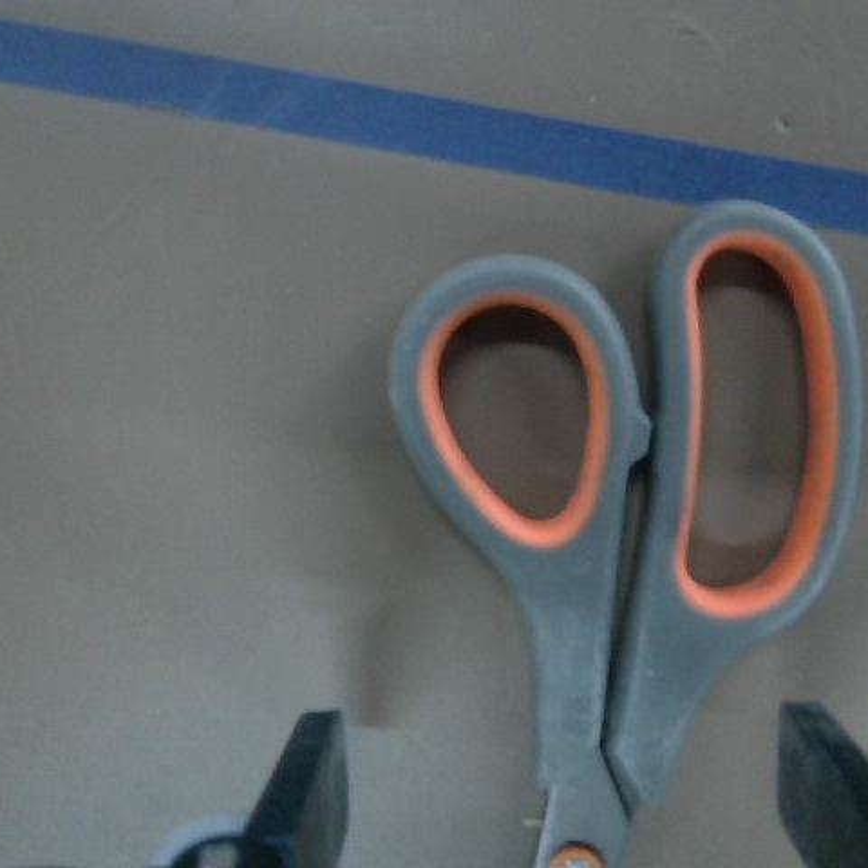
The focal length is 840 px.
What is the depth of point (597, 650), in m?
0.15
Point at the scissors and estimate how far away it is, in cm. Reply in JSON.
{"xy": [619, 691], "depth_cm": 15.2}
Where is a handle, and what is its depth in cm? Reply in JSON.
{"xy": [691, 628], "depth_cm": 15.0}
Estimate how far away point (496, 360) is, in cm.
14.7
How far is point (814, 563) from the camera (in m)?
0.15
